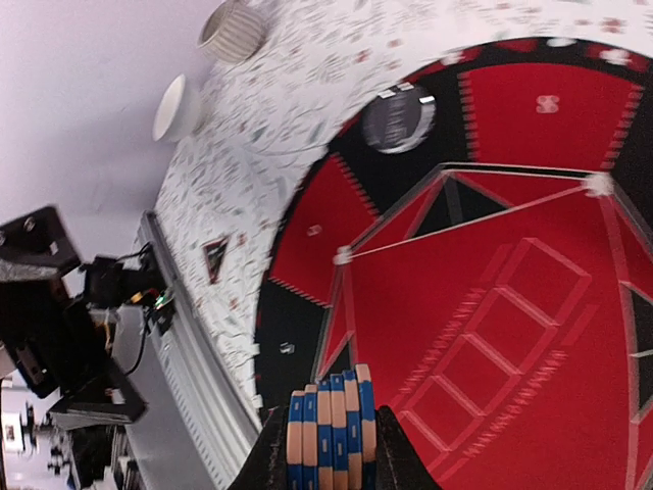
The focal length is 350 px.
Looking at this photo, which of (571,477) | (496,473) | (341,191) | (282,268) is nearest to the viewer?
(571,477)

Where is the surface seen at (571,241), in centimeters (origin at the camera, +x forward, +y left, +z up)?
(17.2, -14.5, 0.1)

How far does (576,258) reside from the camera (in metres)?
0.169

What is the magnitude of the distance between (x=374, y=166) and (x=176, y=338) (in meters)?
0.426

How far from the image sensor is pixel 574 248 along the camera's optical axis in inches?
6.72

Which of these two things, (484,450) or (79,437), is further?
(79,437)

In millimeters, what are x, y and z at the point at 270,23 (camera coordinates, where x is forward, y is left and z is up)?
(462, 88, 339)

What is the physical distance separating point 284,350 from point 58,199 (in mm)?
627

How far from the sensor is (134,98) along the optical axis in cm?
58.4

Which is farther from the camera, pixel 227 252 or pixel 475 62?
pixel 227 252

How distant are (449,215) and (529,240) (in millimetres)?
60

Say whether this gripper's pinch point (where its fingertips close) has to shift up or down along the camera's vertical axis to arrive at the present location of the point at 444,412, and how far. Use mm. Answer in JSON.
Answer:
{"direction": "down", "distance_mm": 64}

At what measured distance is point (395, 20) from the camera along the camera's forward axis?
0.293 meters

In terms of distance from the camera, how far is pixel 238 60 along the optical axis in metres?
0.465

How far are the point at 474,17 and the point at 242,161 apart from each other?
32.6cm

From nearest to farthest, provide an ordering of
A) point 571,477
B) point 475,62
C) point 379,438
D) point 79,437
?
point 379,438, point 571,477, point 475,62, point 79,437

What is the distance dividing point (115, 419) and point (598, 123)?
13.45 inches

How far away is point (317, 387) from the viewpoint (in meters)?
0.085

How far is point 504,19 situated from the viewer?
0.214 meters

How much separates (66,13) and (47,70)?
0.369 feet

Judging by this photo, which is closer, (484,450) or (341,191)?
(484,450)

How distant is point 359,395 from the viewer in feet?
0.262

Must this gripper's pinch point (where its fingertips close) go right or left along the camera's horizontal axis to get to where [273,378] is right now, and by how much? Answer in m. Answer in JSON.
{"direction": "left", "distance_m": 0.056}

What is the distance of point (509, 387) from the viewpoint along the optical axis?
0.605 ft

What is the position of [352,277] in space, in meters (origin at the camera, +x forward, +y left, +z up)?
(0.285, -0.020, -0.028)

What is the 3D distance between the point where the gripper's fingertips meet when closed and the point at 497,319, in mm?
149

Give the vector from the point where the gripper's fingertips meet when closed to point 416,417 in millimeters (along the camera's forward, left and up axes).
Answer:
(130, -63, -73)
